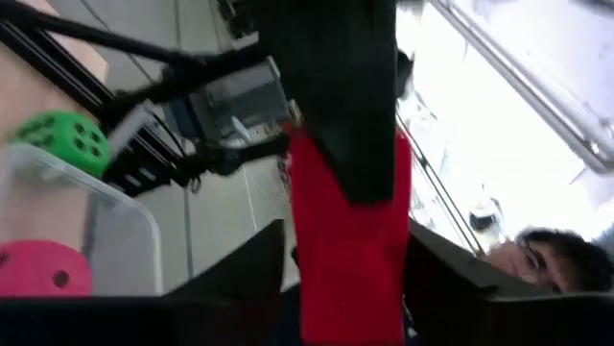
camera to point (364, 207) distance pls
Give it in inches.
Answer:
Maybe 3.2 in.
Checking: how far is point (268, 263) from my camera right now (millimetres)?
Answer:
About 78 mm from the camera.
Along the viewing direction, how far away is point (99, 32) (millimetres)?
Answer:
Point (99, 32) sits about 480 mm away.
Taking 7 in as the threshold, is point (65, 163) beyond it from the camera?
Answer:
Yes.
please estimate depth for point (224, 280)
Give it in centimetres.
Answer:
Approximately 6.4 cm.
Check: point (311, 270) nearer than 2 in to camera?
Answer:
No.
